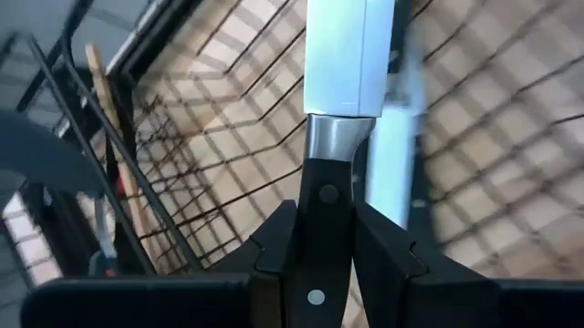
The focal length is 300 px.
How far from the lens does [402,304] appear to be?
6.2 centimetres

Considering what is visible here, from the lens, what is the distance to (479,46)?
0.197 meters

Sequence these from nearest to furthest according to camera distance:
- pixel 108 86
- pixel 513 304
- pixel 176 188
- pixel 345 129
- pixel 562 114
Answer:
1. pixel 513 304
2. pixel 345 129
3. pixel 562 114
4. pixel 108 86
5. pixel 176 188

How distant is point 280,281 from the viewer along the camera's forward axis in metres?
0.064

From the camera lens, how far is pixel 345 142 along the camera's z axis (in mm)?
89

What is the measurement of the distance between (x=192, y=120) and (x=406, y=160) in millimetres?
208

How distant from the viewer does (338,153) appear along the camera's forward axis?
0.291ft

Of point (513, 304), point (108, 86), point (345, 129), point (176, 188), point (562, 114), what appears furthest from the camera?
point (176, 188)

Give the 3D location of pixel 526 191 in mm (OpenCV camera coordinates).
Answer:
(155, 17, 195)

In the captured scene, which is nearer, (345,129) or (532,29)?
(345,129)

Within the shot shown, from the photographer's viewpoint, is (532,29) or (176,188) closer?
(532,29)

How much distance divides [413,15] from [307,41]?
0.167 metres

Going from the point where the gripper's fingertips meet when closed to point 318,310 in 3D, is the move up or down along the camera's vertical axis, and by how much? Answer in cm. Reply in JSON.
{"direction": "down", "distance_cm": 2.6}

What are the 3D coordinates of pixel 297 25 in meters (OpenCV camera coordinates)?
(0.003, -0.117, 0.244)

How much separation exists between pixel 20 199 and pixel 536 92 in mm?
595

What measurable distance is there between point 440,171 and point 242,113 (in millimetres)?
174

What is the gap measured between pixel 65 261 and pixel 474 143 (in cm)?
48.7

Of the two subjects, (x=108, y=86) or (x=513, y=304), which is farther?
(x=108, y=86)

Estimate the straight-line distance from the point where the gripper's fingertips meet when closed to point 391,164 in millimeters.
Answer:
116

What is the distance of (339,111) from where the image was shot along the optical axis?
0.087 metres

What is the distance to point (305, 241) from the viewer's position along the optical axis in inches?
3.52

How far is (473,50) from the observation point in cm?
19.8

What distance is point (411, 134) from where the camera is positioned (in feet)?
0.672

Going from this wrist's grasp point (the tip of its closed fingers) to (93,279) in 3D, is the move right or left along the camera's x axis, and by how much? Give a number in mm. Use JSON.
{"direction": "left", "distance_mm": 34}

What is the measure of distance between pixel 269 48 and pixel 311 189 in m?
0.203

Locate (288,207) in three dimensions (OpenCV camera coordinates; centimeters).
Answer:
(-0.2, 1.3, 9.6)

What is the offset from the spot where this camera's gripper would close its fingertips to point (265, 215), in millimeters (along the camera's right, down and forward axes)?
(-37, 27, 168)
